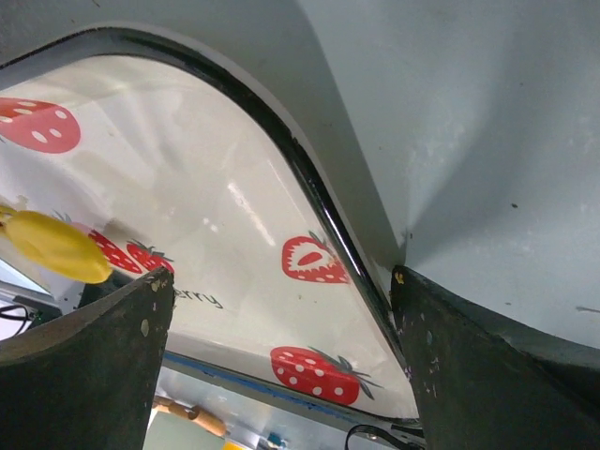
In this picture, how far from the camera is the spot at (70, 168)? I'd say 177mm.
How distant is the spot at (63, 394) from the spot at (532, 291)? Around 130mm, point to point.
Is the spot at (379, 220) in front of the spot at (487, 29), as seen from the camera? No
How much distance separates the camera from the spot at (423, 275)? About 144mm from the camera.
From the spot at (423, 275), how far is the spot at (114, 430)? Looks like 106mm.
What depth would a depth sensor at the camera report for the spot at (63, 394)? It's 72mm away.
